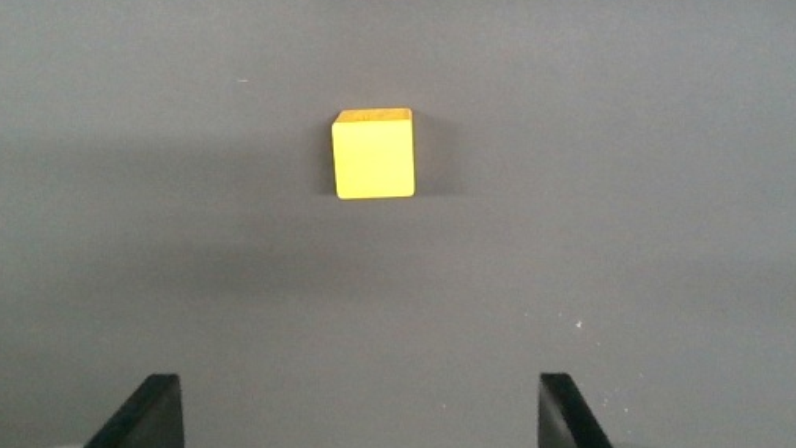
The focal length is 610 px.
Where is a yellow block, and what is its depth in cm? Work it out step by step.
Location: (372, 139)
Edges: (334, 155), (413, 151)
Apparent size = sqrt((413 - 334)^2 + (155 - 151)^2) = 79 px
Actual size: about 5.0 cm
Distance from the camera = focal length * actual size / apparent size = 610 * 5.0 / 79 = 38.6 cm
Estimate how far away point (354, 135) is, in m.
0.38
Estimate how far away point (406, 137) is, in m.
0.38
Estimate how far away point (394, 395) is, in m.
0.49
